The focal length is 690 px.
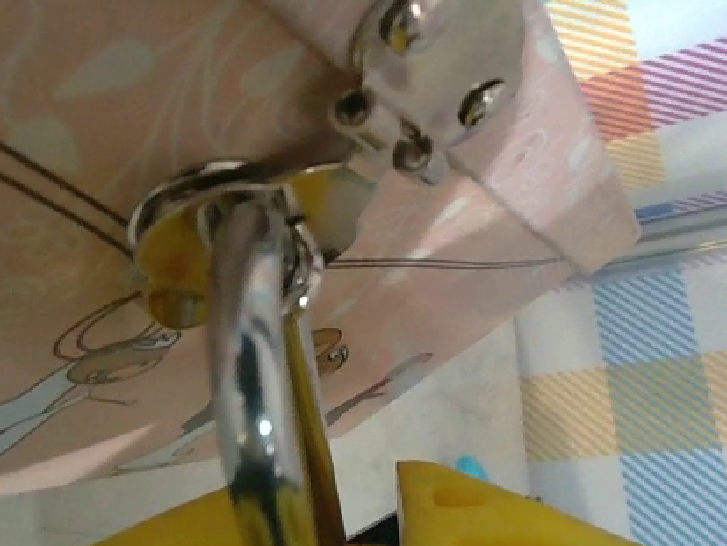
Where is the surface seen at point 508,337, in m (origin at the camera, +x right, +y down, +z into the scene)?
(0.139, 0.062, 0.671)

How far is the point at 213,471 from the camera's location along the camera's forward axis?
0.24m

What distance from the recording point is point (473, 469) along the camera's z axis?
43.3 centimetres

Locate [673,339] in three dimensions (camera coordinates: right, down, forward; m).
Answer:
(0.304, 0.065, 0.685)

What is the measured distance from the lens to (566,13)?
461mm

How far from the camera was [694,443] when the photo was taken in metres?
0.64

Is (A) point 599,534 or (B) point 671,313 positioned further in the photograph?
(B) point 671,313

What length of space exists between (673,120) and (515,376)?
0.27 metres

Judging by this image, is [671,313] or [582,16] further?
[671,313]

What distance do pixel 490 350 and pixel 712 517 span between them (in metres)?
0.24

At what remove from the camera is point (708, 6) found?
18.04 inches

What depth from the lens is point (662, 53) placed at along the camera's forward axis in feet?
1.63

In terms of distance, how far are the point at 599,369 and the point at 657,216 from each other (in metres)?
0.17

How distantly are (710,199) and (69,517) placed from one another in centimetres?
65.5

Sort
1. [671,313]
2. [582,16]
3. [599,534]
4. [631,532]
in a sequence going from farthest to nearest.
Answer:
[671,313], [631,532], [582,16], [599,534]

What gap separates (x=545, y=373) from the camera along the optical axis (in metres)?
0.73

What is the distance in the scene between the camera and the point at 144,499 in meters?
0.21

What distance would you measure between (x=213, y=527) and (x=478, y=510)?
2.9 centimetres

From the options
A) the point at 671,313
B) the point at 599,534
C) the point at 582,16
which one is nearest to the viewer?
the point at 599,534

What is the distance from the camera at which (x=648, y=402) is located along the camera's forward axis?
26.52 inches

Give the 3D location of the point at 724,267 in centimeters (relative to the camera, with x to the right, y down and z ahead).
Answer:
(35.8, -0.6, 68.8)

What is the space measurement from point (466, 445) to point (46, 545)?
359 millimetres
